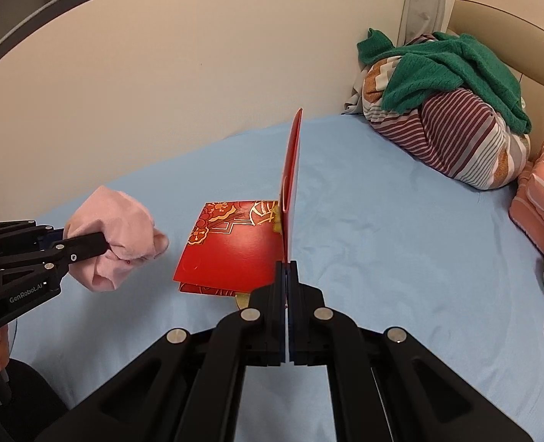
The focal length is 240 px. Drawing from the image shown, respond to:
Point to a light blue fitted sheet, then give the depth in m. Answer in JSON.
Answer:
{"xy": [399, 231], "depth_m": 0.369}

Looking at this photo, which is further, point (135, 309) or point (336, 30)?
point (336, 30)

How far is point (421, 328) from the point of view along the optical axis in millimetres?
248

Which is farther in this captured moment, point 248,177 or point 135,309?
point 248,177

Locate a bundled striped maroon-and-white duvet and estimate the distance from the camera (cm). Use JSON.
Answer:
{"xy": [457, 143], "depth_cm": 39.8}

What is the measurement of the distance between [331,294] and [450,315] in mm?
190

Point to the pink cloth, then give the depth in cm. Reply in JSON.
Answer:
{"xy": [120, 242], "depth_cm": 14.7}

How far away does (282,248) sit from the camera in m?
0.17

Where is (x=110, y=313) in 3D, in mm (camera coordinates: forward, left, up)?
(281, 250, -145)

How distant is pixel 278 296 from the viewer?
97 millimetres

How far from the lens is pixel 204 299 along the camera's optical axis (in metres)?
0.30

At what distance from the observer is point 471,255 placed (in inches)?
12.29

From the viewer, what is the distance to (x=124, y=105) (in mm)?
434

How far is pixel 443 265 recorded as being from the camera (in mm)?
310

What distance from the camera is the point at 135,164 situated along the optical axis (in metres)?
0.54

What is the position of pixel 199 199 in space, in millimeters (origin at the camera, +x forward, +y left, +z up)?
(446, 141, 40)

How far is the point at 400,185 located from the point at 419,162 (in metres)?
0.14

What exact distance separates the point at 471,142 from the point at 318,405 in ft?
1.85

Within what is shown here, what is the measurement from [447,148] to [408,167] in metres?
0.12

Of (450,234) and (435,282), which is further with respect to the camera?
(450,234)

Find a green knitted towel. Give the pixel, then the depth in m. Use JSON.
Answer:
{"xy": [449, 70], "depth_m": 0.364}
